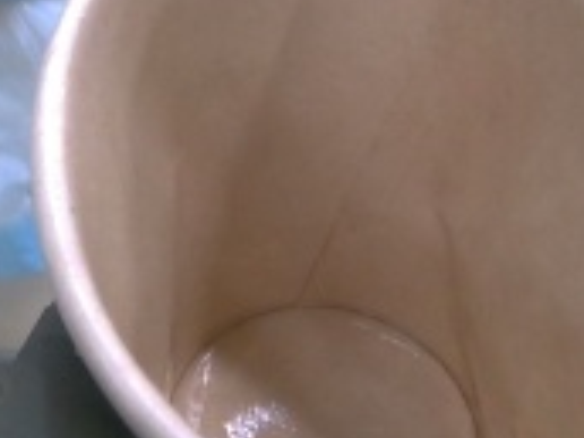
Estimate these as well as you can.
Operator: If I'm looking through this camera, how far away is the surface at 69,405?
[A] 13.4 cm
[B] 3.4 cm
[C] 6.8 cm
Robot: [C]
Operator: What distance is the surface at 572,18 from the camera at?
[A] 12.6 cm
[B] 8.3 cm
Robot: [B]
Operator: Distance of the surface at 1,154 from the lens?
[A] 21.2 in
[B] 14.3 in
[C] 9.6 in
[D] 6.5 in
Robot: [D]
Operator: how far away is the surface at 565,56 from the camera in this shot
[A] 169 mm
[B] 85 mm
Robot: [B]
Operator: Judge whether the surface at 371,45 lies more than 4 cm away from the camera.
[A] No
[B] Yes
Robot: [B]
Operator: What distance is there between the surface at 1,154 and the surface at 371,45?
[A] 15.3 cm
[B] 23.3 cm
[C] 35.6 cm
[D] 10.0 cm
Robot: [D]
